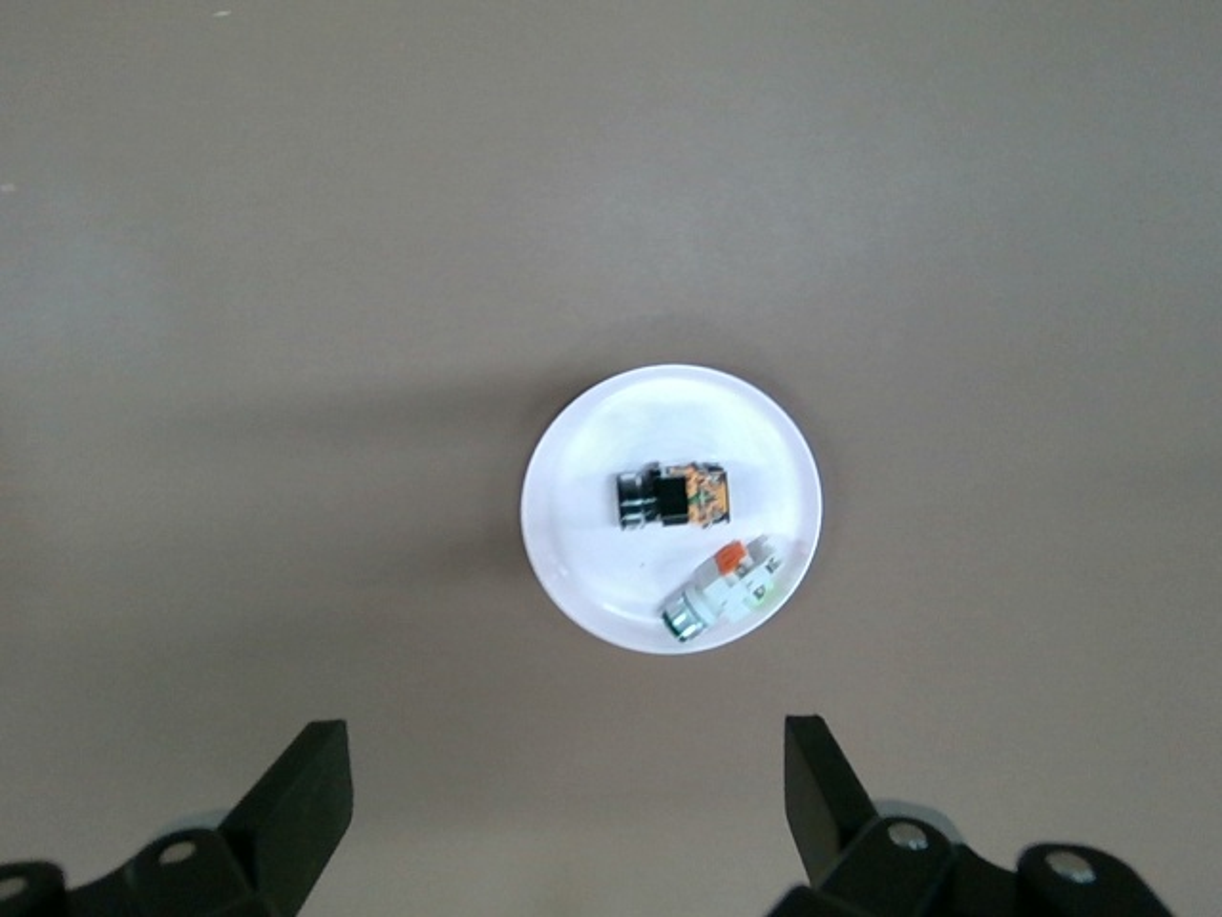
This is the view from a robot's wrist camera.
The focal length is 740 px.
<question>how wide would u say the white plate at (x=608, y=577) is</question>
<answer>Probably around 188 mm.</answer>
